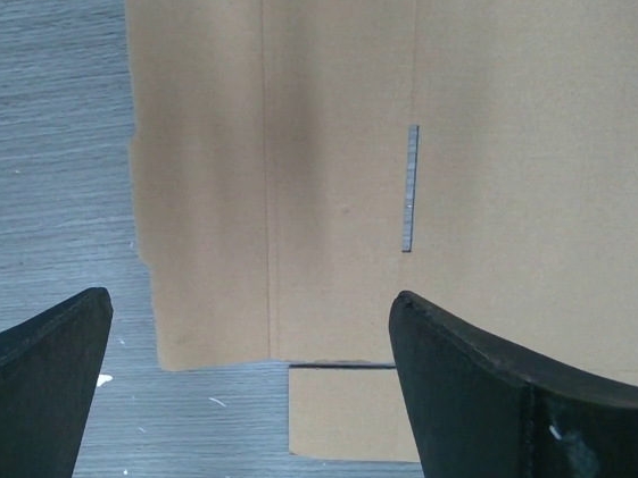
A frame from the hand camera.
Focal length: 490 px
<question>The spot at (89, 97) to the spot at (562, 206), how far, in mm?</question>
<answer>224 mm</answer>
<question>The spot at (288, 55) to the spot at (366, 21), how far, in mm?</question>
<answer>36 mm</answer>
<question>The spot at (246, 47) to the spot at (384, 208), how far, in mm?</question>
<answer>97 mm</answer>
